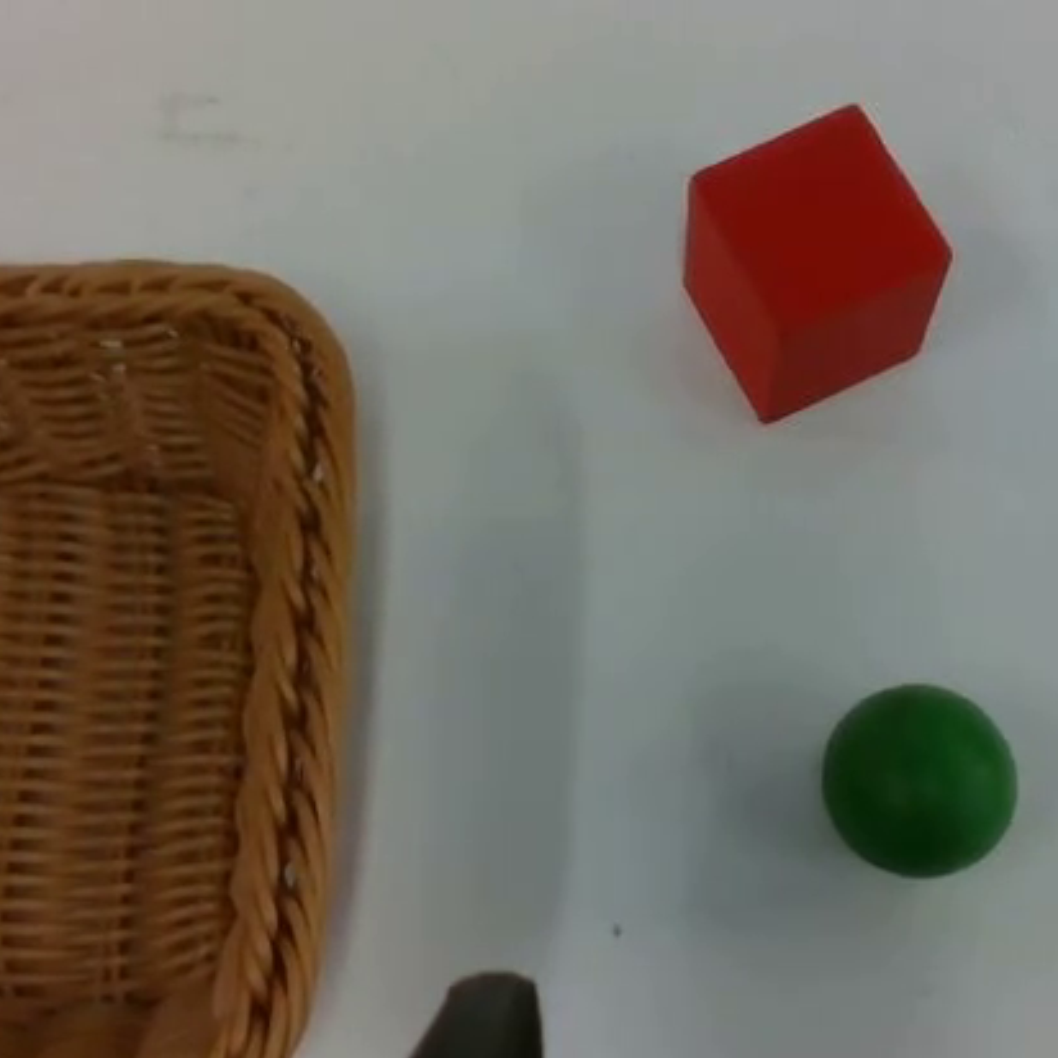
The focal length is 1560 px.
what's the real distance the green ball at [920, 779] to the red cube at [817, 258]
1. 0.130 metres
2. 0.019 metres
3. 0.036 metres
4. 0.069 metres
1. 0.130 metres

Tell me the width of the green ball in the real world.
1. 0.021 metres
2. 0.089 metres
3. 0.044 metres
3. 0.044 metres

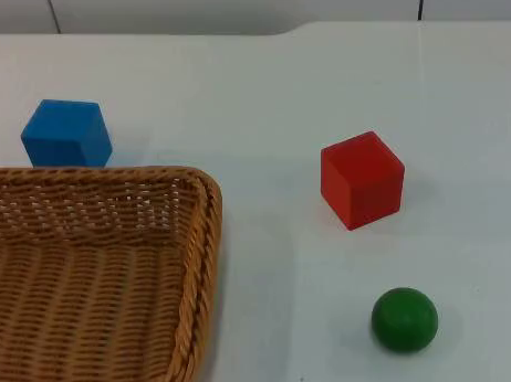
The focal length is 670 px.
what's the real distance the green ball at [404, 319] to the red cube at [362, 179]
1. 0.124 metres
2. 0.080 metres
1. 0.124 metres

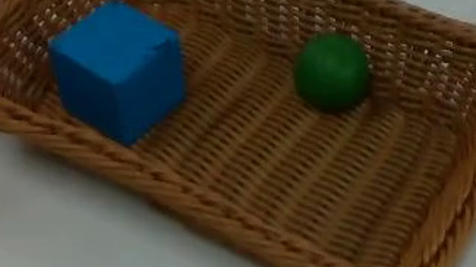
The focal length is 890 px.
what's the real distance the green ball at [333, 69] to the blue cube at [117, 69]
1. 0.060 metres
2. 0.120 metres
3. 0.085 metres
2. 0.120 metres

